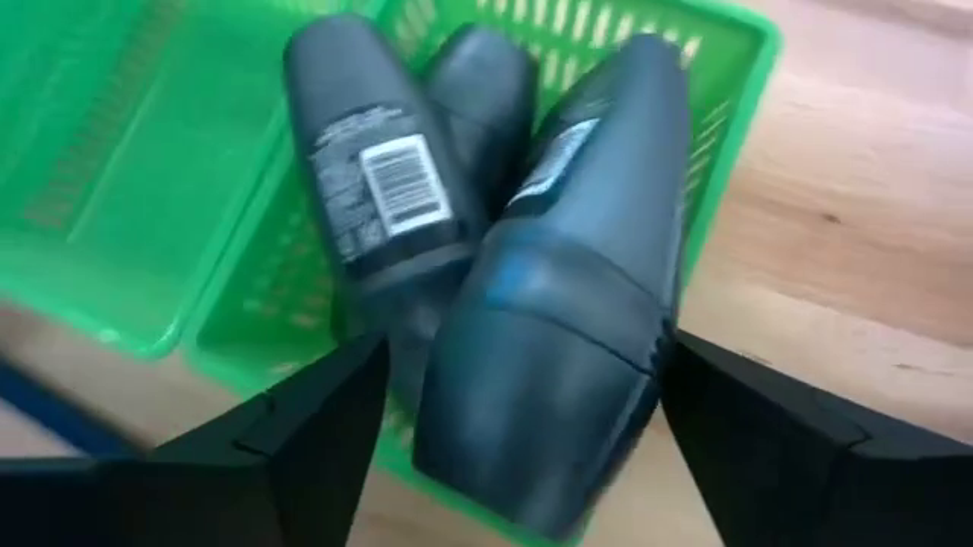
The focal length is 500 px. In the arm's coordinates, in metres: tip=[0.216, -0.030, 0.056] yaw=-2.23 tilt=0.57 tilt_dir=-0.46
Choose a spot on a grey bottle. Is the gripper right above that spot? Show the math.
Grey bottle: pixel (570, 289)
Spot straight below the gripper: (534, 357)
Offset right in the picture ~ 0.007 m
Offset up in the picture ~ 0.011 m
Picture right, in the arm's axes = (cos(yaw), sin(yaw)) = (cos(-2.23), sin(-2.23)) = (-0.612, -0.790)
Picture up, in the arm's axes = (-sin(yaw), cos(yaw)) = (0.790, -0.612)
Move = offset right * picture right + offset up * picture up = 0.007 * (-0.612, -0.790) + 0.011 * (0.790, -0.612) = (0.004, -0.012) m
Goal = tip + move = (0.216, -0.030) + (0.004, -0.012) = (0.220, -0.042) m
Distance to move = sqrt(0.004**2 + (-0.012)**2) = 0.013 m
Lined up (within 0.02 m)? 0.013 < 0.02, so yes
